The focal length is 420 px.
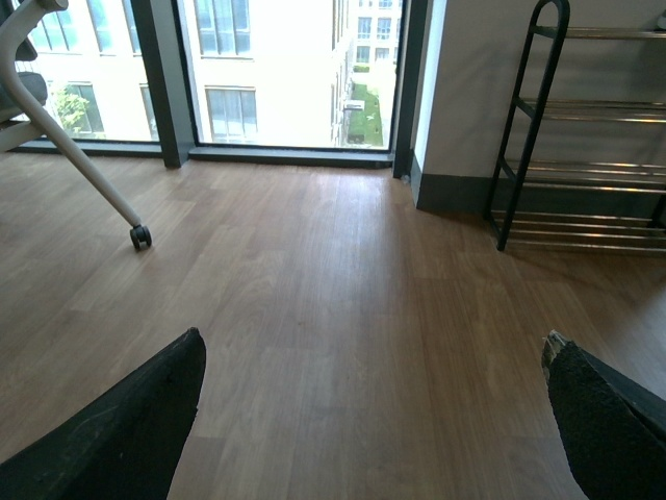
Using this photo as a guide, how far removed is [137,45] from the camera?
158.7cm

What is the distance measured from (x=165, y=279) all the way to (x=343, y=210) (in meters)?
0.553

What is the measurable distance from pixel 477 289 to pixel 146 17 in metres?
1.304

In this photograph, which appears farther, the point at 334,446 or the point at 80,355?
the point at 80,355

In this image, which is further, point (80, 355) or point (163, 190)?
point (163, 190)

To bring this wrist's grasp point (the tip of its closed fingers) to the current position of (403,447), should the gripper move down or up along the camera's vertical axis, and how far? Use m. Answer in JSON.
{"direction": "down", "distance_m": 0.259}

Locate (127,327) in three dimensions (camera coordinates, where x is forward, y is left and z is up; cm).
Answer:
(80.6, 39.9, -14.1)

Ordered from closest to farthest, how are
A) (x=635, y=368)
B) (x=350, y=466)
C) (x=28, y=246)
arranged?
(x=350, y=466) < (x=635, y=368) < (x=28, y=246)

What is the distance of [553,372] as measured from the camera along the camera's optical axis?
0.093m

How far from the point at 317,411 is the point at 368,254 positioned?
1.567ft

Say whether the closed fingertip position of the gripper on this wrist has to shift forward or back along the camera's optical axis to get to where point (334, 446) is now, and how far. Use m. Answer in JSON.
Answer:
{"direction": "forward", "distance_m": 0.502}

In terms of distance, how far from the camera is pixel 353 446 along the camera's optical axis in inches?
23.78

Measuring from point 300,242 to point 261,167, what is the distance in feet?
1.953

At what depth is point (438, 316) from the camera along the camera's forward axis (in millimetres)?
844

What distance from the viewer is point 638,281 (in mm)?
951

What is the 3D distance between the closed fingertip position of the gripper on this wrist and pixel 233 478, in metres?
0.558

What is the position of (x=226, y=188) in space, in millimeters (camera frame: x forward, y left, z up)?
(1403, 357, 228)

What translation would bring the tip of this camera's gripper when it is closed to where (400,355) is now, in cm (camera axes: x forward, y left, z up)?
(65.1, -11.5, -16.0)

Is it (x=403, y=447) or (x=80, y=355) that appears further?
(x=80, y=355)

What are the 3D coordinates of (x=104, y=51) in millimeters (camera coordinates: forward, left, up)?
(1618, 896, 802)

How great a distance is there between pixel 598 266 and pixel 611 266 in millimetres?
31

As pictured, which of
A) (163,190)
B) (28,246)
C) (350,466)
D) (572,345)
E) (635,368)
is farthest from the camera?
(163,190)

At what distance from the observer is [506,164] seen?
1.123 m

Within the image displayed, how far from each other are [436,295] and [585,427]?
33.04 inches

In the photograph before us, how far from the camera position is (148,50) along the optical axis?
1.371m

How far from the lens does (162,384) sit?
0.079 m

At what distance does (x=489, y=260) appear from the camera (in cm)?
102.5
